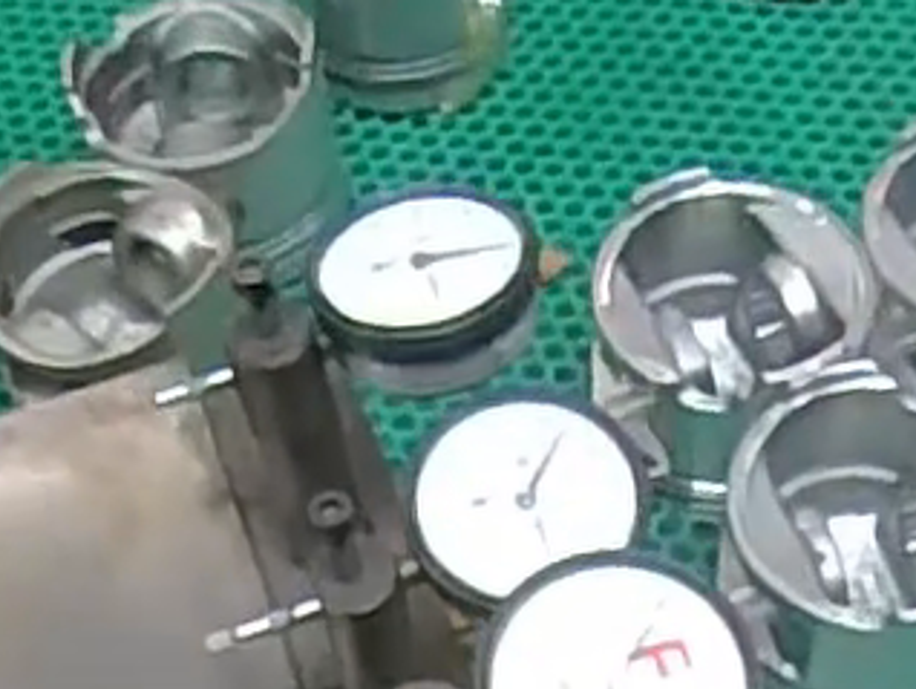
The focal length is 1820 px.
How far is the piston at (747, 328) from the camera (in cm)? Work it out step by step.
Endpoints: (814, 200), (611, 417)
Actual size ≈ 10.5 cm
Size in the image = √((814 − 611)² + (417 − 200)²) = 297 px
Distance = focal length × actual size / size in the image = 1820 × 10.5 / 297 = 64.3 cm
